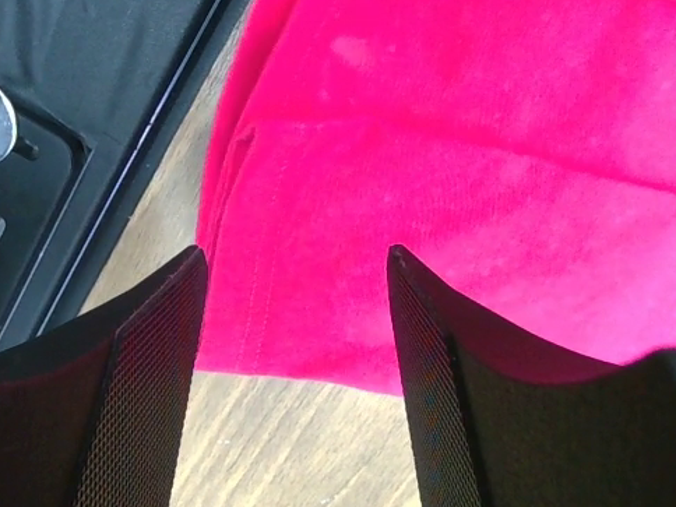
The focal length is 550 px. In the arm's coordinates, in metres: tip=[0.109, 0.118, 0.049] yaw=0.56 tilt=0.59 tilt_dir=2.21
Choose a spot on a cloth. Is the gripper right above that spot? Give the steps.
Cloth: at (496, 70)
Where the gripper would land: (303, 211)
Error right in the picture ≈ 0.062 m
Error up in the picture ≈ 0.046 m
Picture right, in the arm's axes = (cos(yaw), sin(yaw)) = (cos(0.56), sin(0.56)) = (0.847, 0.531)
Picture up, in the arm's axes = (-sin(yaw), cos(yaw)) = (-0.531, 0.847)
Move = error right × picture right + error up × picture up = 0.062 × (0.847, 0.531) + 0.046 × (-0.531, 0.847) = (0.028, 0.072) m
Target = tip + move = (0.109, 0.118) + (0.028, 0.072) = (0.137, 0.190) m
Distance to move = √(0.028² + 0.072²) = 0.077 m
Lined up (within 0.02 m)? 0.077 ≥ 0.02, so no
